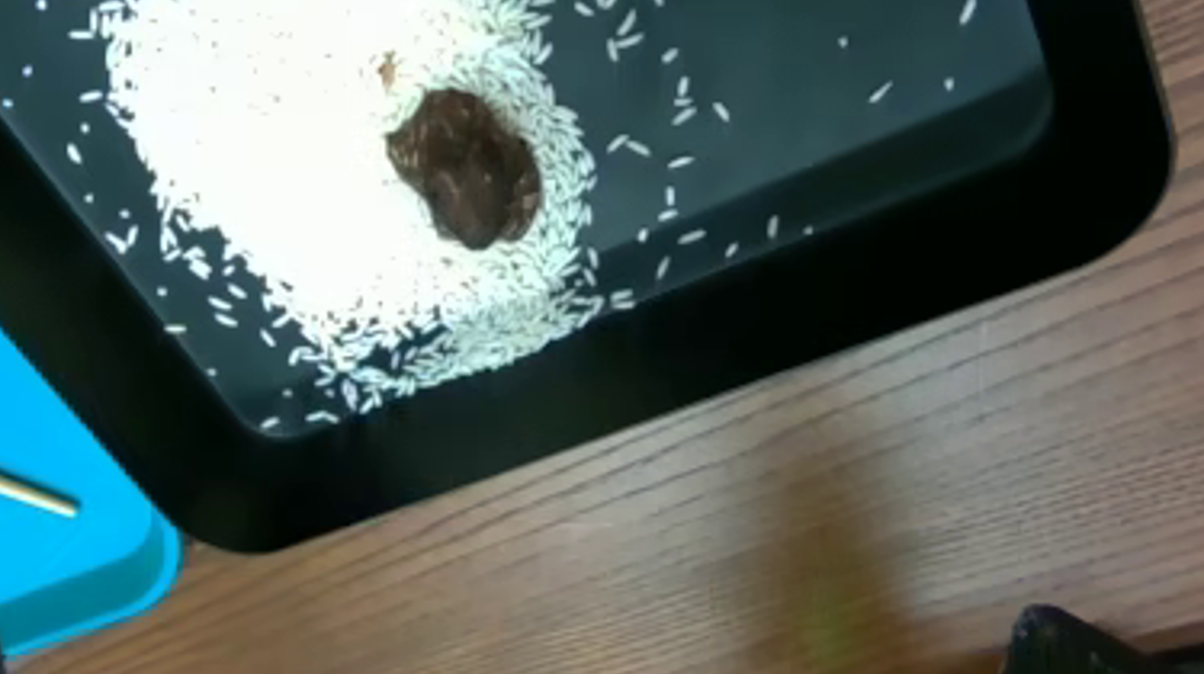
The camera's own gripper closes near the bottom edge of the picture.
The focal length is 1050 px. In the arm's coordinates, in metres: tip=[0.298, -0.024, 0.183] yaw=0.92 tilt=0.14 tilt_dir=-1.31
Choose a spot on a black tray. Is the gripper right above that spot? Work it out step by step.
Black tray: pixel (993, 181)
Spot straight below the gripper: (564, 34)
Offset right in the image ≈ 0.109 m
Offset up in the image ≈ -0.033 m
Image right, in the arm's axes = (cos(yaw), sin(yaw)) = (cos(0.92), sin(0.92)) = (0.606, 0.796)
Image up, in the arm's axes = (-sin(yaw), cos(yaw)) = (-0.796, 0.606)
Move = offset right × image right + offset up × image up = 0.109 × (0.606, 0.796) + (-0.033) × (-0.796, 0.606) = (0.092, 0.067) m
Goal = tip + move = (0.298, -0.024) + (0.092, 0.067) = (0.390, 0.043) m
Distance to move = √(0.092² + 0.067²) = 0.114 m
Lined up (within 0.02 m)? 0.114 ≥ 0.02, so no
